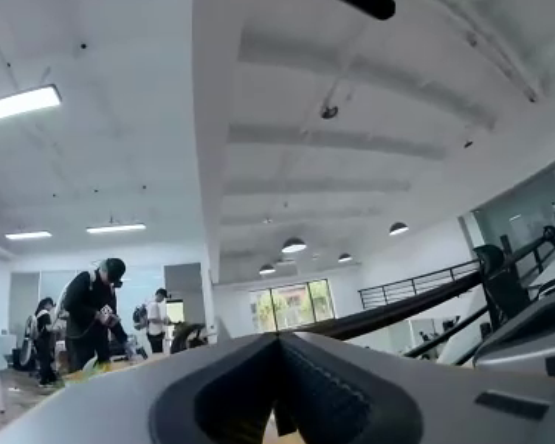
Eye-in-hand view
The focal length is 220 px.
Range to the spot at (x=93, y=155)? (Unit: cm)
roughly 314.9 centimeters
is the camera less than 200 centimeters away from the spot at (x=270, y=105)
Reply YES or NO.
NO
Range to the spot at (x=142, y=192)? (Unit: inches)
roughly 176.8 inches
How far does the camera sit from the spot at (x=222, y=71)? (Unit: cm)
roughly 96.3 centimeters
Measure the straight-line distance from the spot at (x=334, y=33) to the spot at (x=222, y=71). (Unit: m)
roughly 2.160 meters
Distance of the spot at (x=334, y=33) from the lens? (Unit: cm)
roughly 217.1 centimeters
